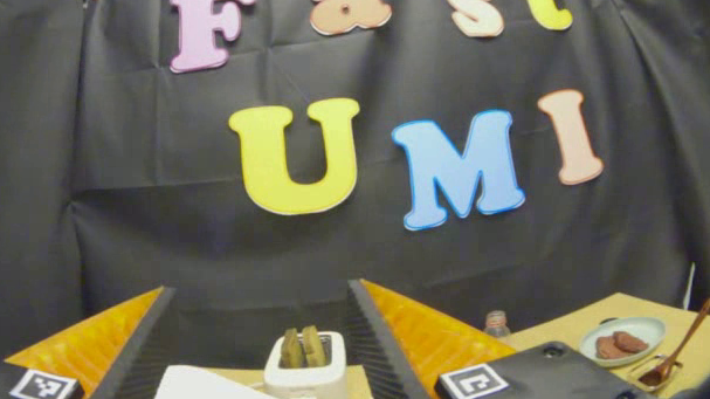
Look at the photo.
closer one (the surface at 345,23, the white toaster at 308,385):
The white toaster at 308,385
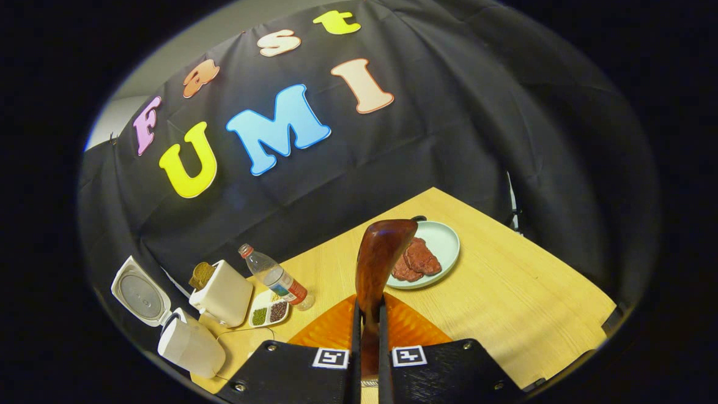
closer one (the dark wooden spoon at 380,258, the pale green plate at 444,245):
The dark wooden spoon
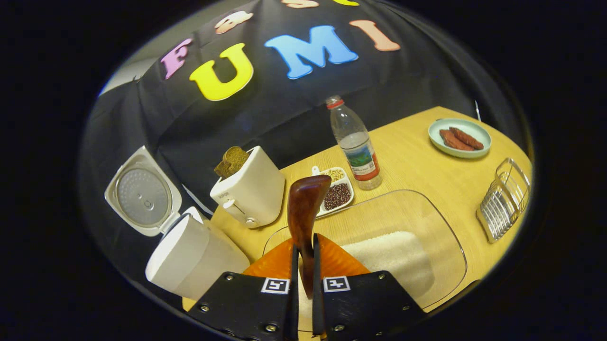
closer one (the surface at 274,83, the wooden spoon at 303,213):
The wooden spoon at 303,213
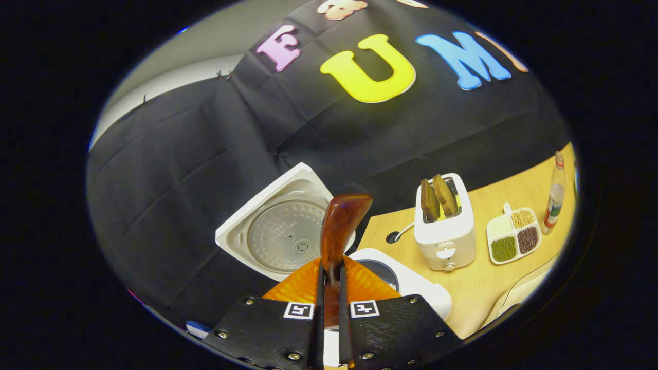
closer one (the surface at 431,248, the wooden spoon at 339,226):
The wooden spoon at 339,226
